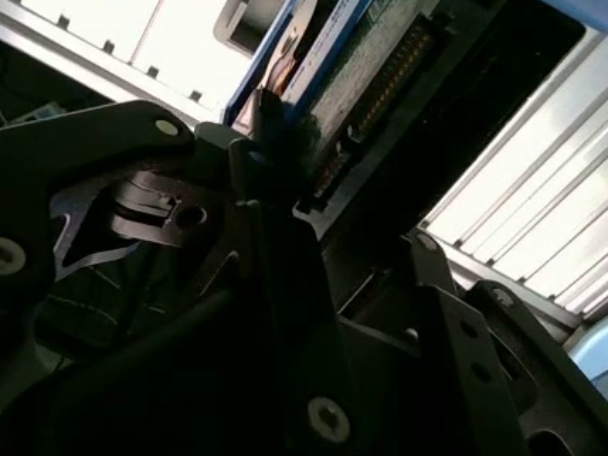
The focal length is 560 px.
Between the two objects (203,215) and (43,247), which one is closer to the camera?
(43,247)

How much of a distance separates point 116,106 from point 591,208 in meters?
0.506

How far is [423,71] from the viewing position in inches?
4.39

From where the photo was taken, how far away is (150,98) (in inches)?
18.14

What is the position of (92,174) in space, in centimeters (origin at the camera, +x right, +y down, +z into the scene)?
(-3.5, -0.9, 9.0)

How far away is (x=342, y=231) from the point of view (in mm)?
128

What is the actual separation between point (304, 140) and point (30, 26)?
38.6 centimetres

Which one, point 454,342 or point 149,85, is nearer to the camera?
point 454,342

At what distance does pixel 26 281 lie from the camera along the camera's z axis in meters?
0.067

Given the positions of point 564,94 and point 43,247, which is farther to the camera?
point 564,94

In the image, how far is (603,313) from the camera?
58.6cm

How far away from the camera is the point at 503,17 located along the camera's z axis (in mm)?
102

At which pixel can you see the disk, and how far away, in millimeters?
(369,31), 131 millimeters

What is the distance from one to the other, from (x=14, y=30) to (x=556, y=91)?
1.446ft

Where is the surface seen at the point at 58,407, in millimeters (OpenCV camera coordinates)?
(-27, 20, 61)

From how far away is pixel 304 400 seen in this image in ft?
0.235

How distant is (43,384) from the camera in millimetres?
63

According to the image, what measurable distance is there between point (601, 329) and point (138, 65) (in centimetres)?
49.3
